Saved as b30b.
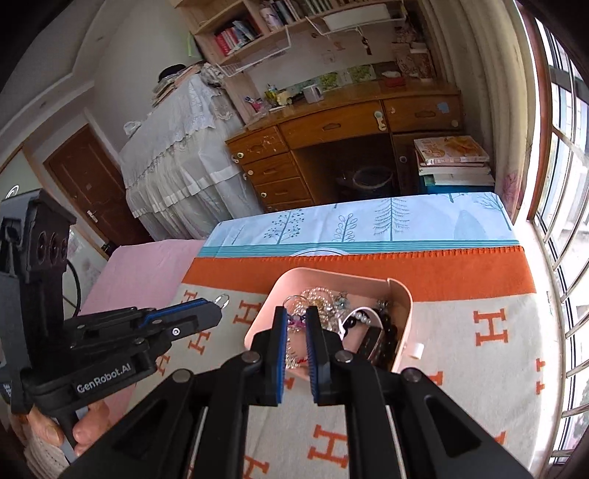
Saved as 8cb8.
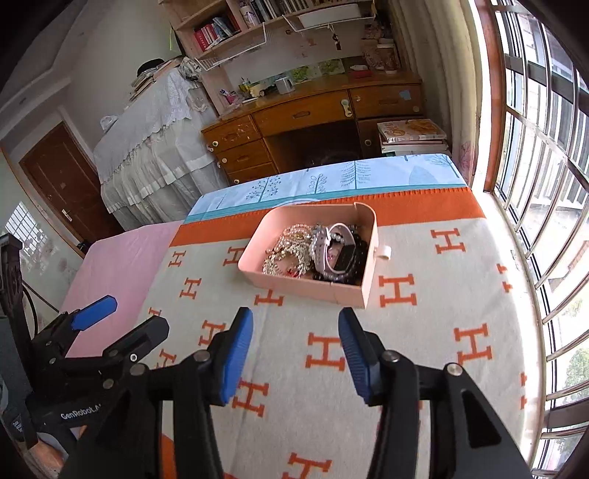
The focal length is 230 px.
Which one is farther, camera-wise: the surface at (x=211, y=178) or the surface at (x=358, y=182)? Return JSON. {"result": "surface at (x=211, y=178)"}
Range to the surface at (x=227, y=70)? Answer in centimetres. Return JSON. {"result_cm": 115}
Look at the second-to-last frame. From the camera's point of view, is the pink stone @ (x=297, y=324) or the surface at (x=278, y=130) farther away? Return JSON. {"result": "surface at (x=278, y=130)"}
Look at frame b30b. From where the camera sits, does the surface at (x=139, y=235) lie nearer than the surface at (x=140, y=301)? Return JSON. {"result": false}
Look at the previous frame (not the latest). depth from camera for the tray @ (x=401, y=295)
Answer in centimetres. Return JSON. {"result_cm": 23}
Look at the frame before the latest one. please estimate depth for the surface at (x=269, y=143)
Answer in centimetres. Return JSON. {"result_cm": 103}
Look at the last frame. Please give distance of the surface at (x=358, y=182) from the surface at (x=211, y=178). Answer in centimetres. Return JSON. {"result_cm": 119}
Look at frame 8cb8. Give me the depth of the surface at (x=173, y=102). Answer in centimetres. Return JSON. {"result_cm": 99}
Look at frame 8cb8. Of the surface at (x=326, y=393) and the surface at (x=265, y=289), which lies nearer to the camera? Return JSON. {"result": "surface at (x=326, y=393)"}
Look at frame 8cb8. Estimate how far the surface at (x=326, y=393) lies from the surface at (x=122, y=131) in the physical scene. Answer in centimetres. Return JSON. {"result_cm": 208}
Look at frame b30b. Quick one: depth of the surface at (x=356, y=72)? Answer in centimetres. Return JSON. {"result_cm": 98}
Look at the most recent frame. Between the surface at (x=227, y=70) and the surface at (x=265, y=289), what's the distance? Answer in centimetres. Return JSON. {"result_cm": 164}
